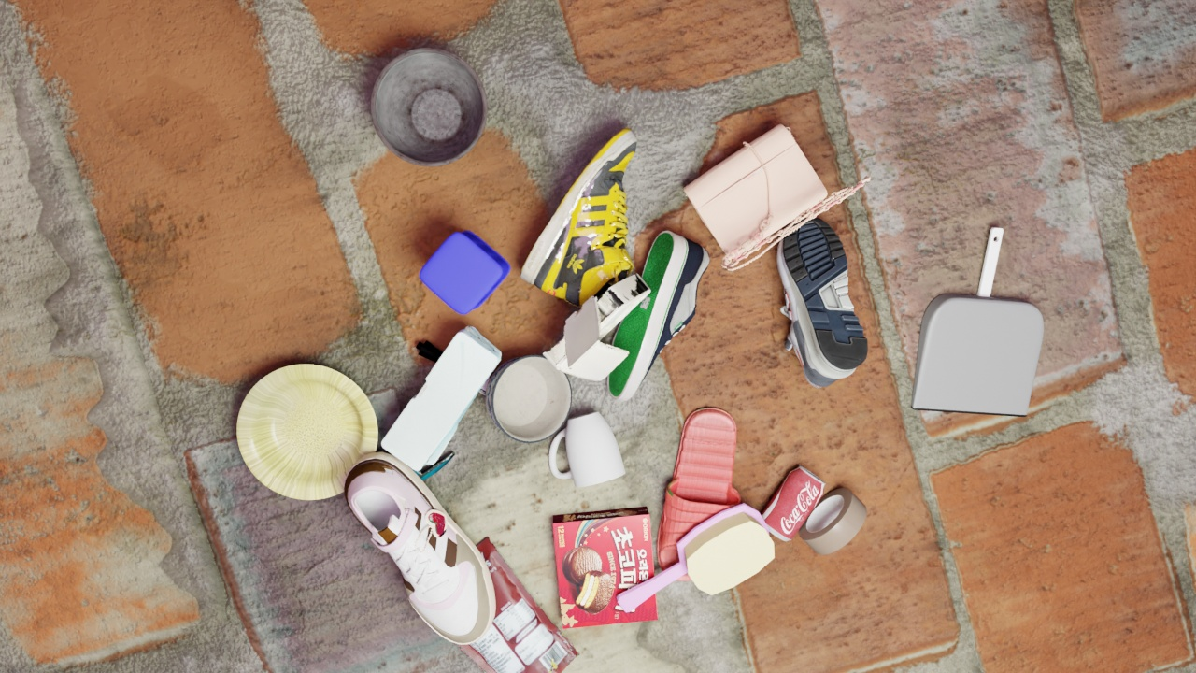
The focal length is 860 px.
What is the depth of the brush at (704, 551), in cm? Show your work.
Opposite edges: (616, 608), (763, 519)
True size across the line of sight ≈ 23.1 cm
Size in pixels = √((763 - 616)² + (608 - 519)²) = 172 px
Distance from the camera = focal length × true size / size in pixels = 860 × 23.1 / 172 = 115.5 cm
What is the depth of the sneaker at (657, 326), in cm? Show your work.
Opposite edges: (689, 240), (622, 400)
True size across the line of sight ≈ 23.1 cm
Size in pixels = √((689 - 622)² + (400 - 240)²) = 173 px
Distance from the camera = focal length × true size / size in pixels = 860 × 23.1 / 173 = 114.8 cm
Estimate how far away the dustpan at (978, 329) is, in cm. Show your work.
Opposite edges: (994, 226), (971, 413)
True size across the line of sight ≈ 25.8 cm
Size in pixels = √((994 - 971)² + (413 - 226)²) = 188 px
Distance from the camera = focal length × true size / size in pixels = 860 × 25.8 / 188 = 118.0 cm
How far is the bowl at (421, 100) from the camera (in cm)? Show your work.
Opposite edges: (427, 48), (427, 166)
True size across the line of sight ≈ 15.2 cm
Size in pixels = 166 - 48 = 118 px
Distance from the camera = focal length × true size / size in pixels = 860 × 15.2 / 118 = 110.8 cm
